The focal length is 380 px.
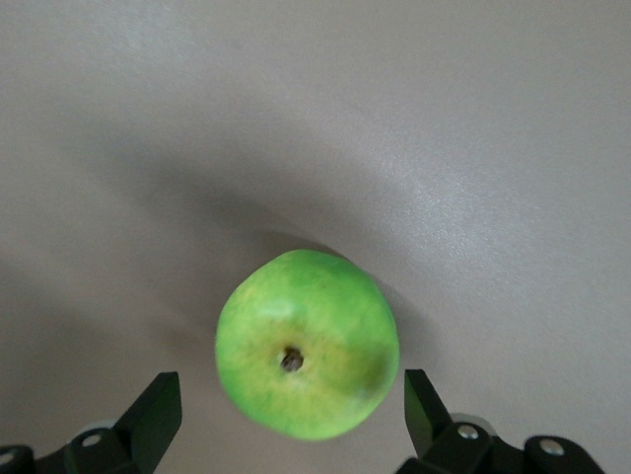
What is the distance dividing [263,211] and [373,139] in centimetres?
6.7

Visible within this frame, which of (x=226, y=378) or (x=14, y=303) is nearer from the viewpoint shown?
(x=226, y=378)

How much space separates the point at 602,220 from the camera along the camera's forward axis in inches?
7.24

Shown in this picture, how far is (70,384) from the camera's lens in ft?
0.729

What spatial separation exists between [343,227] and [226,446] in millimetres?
142

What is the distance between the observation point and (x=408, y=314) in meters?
0.198

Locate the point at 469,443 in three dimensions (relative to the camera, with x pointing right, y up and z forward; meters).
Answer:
(0.040, -0.054, 0.099)

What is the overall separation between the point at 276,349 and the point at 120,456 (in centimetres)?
6.0

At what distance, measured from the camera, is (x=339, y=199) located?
19.6 cm

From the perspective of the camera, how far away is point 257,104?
0.194 meters

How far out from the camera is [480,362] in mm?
197

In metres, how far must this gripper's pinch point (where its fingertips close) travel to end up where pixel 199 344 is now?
0.073

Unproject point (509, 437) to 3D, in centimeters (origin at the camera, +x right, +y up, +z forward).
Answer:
(10.1, -10.6, 20.0)

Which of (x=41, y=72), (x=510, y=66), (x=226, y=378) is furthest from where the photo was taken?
(x=41, y=72)

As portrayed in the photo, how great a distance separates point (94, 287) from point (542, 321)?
0.242 m

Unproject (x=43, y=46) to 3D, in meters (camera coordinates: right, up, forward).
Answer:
(-0.146, 0.102, 0.202)

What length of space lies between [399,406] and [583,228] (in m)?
0.130

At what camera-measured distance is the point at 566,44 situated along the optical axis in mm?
177

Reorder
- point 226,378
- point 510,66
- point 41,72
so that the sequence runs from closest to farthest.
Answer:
point 226,378 → point 510,66 → point 41,72

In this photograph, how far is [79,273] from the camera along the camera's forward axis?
0.214m

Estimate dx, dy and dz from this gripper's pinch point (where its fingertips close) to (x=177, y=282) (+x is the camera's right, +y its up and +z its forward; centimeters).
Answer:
(-6.6, 3.5, 4.5)

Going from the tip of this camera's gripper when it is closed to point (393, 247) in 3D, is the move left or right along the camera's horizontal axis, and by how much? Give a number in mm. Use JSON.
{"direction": "right", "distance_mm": 50}

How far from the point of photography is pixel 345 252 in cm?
19.8

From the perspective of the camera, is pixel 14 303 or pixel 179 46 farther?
pixel 14 303

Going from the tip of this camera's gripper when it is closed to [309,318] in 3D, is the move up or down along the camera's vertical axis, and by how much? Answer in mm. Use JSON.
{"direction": "up", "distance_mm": 30}

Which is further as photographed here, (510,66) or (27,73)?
(27,73)

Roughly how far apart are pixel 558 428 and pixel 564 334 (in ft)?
0.166
